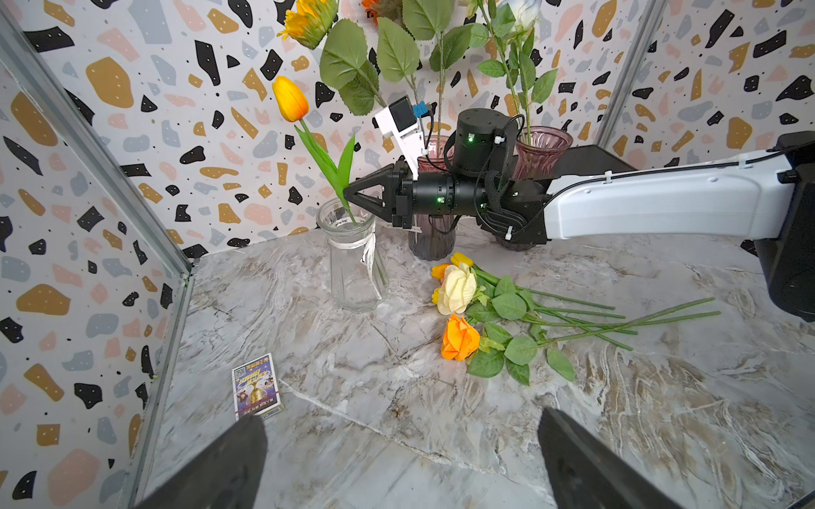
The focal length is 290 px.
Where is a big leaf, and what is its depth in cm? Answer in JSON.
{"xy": [397, 50], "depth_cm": 45.6}
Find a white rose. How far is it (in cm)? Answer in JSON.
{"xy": [456, 290], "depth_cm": 46.3}
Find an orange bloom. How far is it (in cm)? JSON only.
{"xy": [462, 338], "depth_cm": 43.7}
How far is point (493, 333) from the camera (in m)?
0.459
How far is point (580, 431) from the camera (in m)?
0.081
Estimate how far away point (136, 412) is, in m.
0.472
